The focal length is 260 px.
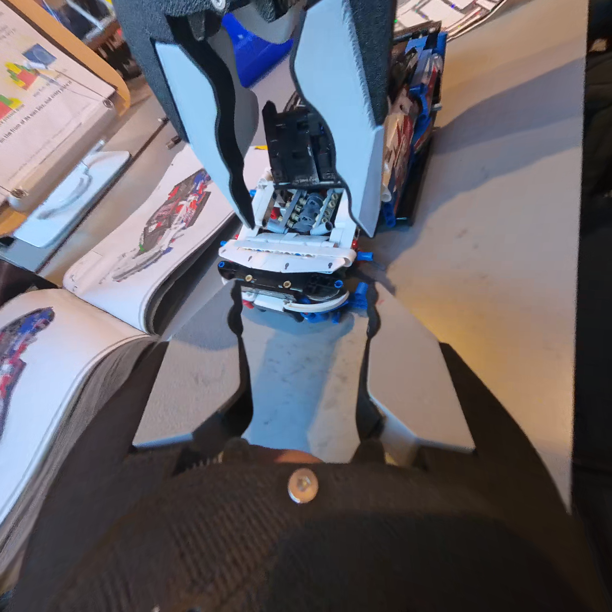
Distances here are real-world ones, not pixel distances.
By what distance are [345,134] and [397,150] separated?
3.67 inches

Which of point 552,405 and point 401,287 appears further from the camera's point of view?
point 401,287

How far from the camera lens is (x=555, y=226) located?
0.161 m

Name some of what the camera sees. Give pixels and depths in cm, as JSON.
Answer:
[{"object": "blue bin", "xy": [255, 56], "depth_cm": 40.5}, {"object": "open instruction booklet", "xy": [159, 238], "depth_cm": 29.4}, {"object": "desk", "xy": [480, 265], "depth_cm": 16.6}, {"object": "lego car", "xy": [291, 251], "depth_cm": 16.4}, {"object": "printed instruction sheet", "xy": [49, 99], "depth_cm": 35.8}]

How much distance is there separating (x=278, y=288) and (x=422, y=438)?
120mm

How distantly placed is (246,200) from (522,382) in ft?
0.629

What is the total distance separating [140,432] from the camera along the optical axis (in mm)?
63

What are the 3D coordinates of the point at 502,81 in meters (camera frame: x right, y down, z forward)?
(0.181, -0.206, 0.236)

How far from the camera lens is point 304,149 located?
16.6 cm

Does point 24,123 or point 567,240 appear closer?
point 567,240

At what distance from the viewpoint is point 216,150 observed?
13.9 cm

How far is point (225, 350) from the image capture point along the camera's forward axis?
87 millimetres

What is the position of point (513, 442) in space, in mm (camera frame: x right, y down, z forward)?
(49, 32, 61)

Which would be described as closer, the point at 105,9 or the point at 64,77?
the point at 64,77

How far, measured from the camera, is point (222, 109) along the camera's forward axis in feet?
0.404

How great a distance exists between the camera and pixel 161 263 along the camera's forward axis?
0.800 feet

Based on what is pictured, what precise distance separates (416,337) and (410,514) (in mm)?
57

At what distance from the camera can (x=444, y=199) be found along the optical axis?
198 millimetres
